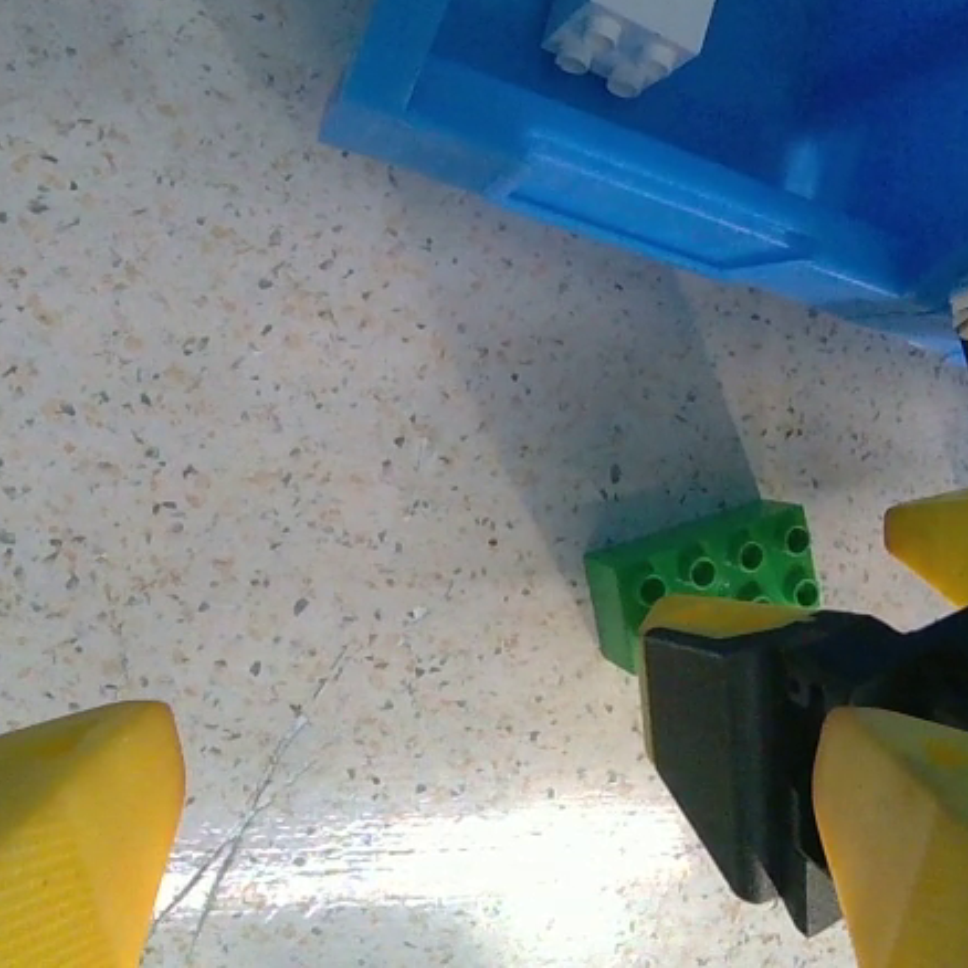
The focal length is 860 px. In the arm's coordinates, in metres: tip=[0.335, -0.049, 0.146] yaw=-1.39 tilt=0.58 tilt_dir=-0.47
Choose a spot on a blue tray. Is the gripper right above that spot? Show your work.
Blue tray: pixel (922, 85)
Where the gripper would land: (305, 561)
Offset right in the image ≈ 0.154 m
Offset up in the image ≈ 0.124 m
Image right, in the arm's axes = (cos(yaw), sin(yaw)) = (cos(-1.39), sin(-1.39)) = (0.180, -0.984)
Image up, in the arm's axes = (-sin(yaw), cos(yaw)) = (0.984, 0.180)
Move = offset right * image right + offset up * image up = 0.154 * (0.180, -0.984) + 0.124 * (0.984, 0.180) = (0.150, -0.129) m
Target = tip + move = (0.335, -0.049) + (0.150, -0.129) = (0.485, -0.178) m
Length of the move = sqrt(0.150^2 + (-0.129)^2) = 0.198 m
Lined up (within 0.02 m)? 0.198 >= 0.02, so no
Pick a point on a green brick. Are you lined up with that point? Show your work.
Green brick: pixel (745, 553)
Where the gripper would land: (305, 561)
Offset right in the image ≈ 0.121 m
Offset up in the image ≈ -0.002 m
Image right, in the arm's axes = (cos(yaw), sin(yaw)) = (cos(-1.39), sin(-1.39)) = (0.180, -0.984)
Image up, in the arm's axes = (-sin(yaw), cos(yaw)) = (0.984, 0.180)
Move = offset right * image right + offset up * image up = 0.121 * (0.180, -0.984) + (-0.002) * (0.984, 0.180) = (0.020, -0.119) m
Target = tip + move = (0.335, -0.049) + (0.020, -0.119) = (0.355, -0.168) m
Length of the move = sqrt(0.020^2 + (-0.119)^2) = 0.121 m
Lined up (within 0.02 m)? 0.121 >= 0.02, so no
